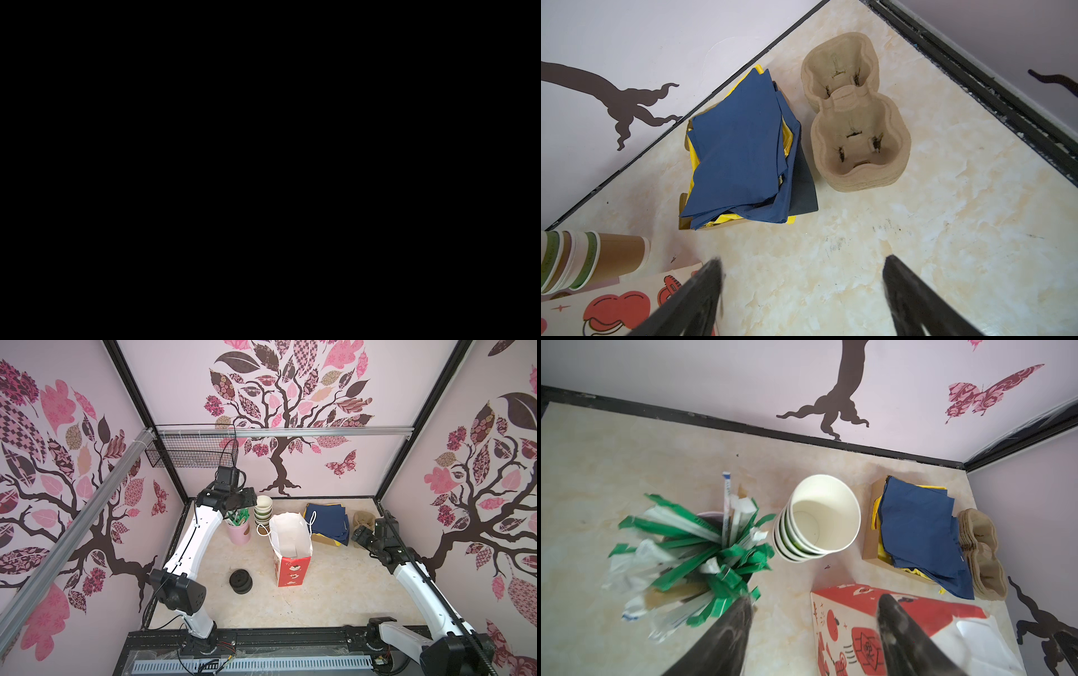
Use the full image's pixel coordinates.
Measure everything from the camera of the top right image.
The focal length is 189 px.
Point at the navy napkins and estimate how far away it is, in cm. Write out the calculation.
Pixel: (738, 151)
Edge pixels: (738, 83), (748, 219)
Size in pixels = √((748 − 738)² + (219 − 83)²) = 136 px
Physical size ≈ 22.2 cm
Distance = focal length × physical size / size in pixels = 189 × 22.2 / 136 = 30.9 cm
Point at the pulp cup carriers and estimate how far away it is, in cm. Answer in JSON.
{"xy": [855, 116], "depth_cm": 24.8}
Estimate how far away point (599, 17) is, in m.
0.333
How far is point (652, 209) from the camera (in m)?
0.436
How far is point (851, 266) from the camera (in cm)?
25.8
